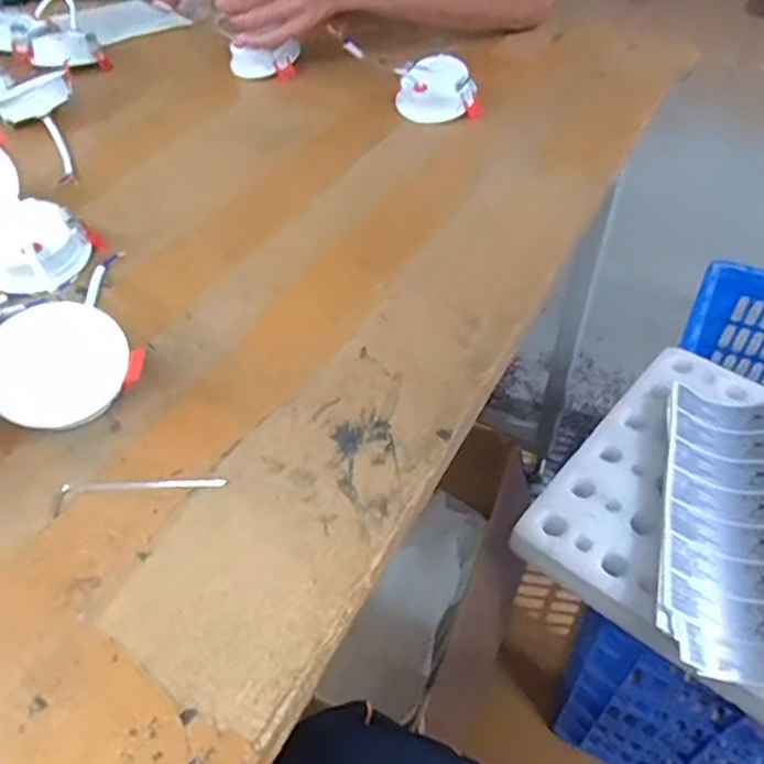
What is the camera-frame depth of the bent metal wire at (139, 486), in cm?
34.2
